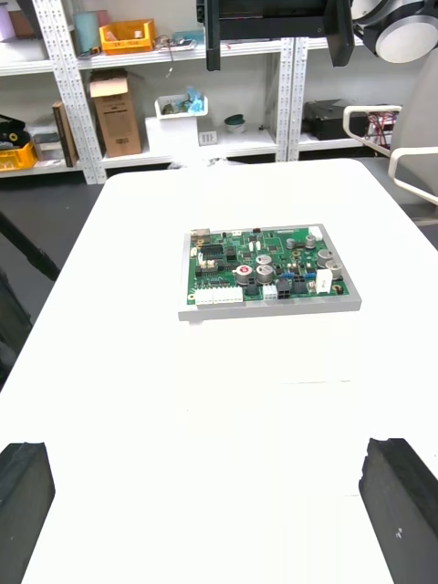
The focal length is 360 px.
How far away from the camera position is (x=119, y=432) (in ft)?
1.455

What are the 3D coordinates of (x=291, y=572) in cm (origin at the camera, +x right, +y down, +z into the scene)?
(7.0, 26.2, 32.9)

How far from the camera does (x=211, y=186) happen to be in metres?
0.970

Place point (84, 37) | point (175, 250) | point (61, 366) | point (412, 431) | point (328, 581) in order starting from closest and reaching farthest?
point (328, 581) → point (412, 431) → point (61, 366) → point (175, 250) → point (84, 37)

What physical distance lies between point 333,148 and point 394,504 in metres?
2.768

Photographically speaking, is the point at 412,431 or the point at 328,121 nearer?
the point at 412,431

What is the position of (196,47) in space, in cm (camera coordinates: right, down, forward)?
(-11.5, -145.0, 211.4)

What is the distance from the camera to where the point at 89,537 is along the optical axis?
1.176 ft

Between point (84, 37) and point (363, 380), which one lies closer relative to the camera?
point (363, 380)

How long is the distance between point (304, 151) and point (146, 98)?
3.815 feet

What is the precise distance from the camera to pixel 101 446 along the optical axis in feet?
1.415

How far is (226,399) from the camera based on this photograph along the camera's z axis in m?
0.473

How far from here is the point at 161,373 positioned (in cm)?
50.9

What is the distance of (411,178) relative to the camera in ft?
4.022

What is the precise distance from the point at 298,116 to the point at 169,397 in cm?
235.4

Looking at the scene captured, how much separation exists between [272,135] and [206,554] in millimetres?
2635

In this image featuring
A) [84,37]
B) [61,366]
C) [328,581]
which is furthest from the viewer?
[84,37]

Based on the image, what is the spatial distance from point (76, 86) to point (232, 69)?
40.29 inches

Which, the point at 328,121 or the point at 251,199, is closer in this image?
the point at 251,199

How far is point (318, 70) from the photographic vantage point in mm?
2498

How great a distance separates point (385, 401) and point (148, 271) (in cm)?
45.8

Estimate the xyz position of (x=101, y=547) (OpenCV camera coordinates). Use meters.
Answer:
(-0.113, 0.256, 0.352)

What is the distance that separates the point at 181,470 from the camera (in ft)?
1.329
